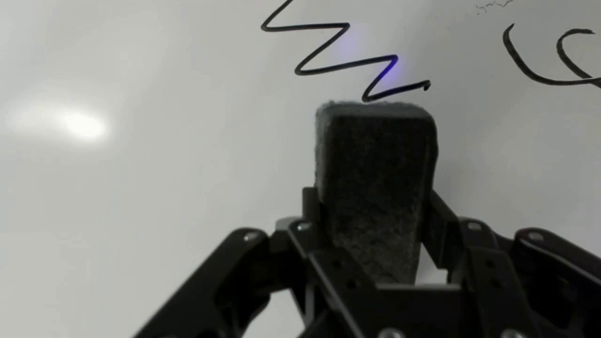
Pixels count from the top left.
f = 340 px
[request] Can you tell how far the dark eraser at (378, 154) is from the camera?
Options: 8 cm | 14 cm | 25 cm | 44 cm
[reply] 14 cm
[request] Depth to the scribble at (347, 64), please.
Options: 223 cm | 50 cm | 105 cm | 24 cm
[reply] 24 cm
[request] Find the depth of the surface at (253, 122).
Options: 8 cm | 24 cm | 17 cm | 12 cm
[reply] 24 cm
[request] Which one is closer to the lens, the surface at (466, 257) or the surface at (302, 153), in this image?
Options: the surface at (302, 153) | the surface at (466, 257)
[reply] the surface at (466, 257)
